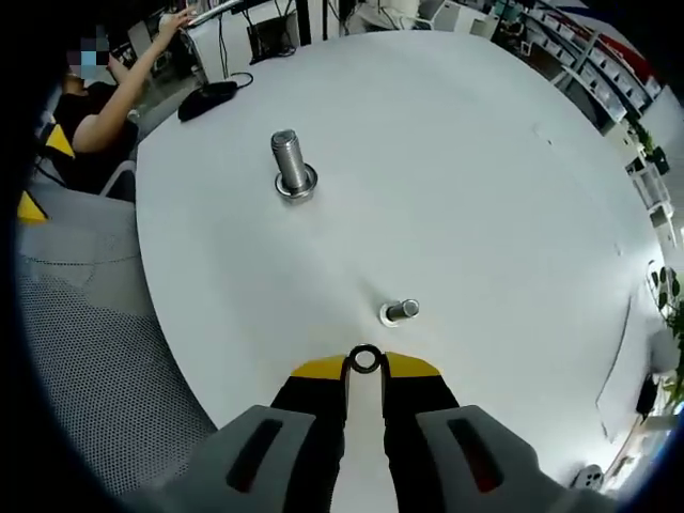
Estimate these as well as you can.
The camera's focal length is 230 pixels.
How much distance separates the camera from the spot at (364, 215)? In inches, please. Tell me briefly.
Looking through the camera, the spot at (364, 215) is about 8 in away.
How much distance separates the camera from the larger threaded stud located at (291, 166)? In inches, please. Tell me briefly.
Looking through the camera, the larger threaded stud located at (291, 166) is about 6 in away.
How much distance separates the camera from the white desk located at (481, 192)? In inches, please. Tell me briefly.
Looking through the camera, the white desk located at (481, 192) is about 8 in away.
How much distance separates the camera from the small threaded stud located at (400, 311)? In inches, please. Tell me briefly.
Looking through the camera, the small threaded stud located at (400, 311) is about 5 in away.
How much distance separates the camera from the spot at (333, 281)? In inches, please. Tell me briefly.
Looking through the camera, the spot at (333, 281) is about 7 in away.
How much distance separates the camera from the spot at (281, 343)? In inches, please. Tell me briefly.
Looking through the camera, the spot at (281, 343) is about 6 in away.
